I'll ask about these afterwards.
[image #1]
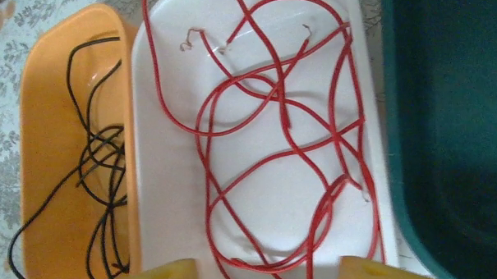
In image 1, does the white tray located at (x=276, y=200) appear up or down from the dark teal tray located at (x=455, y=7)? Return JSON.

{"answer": "down"}

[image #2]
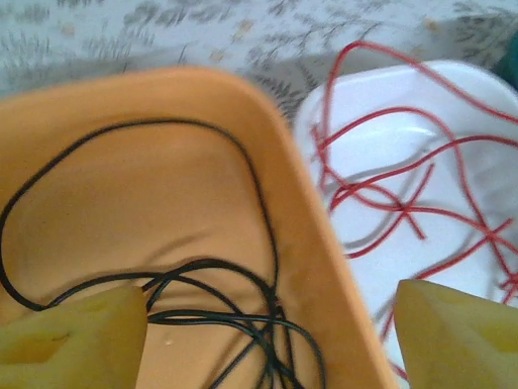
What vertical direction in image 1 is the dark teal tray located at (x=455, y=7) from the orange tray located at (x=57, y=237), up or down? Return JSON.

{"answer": "up"}

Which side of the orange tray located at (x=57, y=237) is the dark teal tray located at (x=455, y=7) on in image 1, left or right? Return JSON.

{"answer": "right"}

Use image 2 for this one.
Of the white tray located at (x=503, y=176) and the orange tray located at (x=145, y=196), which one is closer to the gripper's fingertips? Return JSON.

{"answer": "orange tray"}

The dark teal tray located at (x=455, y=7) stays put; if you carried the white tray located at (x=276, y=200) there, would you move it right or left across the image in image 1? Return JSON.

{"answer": "right"}

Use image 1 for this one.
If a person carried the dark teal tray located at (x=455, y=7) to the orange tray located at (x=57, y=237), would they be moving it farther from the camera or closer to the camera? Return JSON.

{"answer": "farther"}

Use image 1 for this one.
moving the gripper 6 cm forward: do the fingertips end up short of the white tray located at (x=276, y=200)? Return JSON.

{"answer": true}

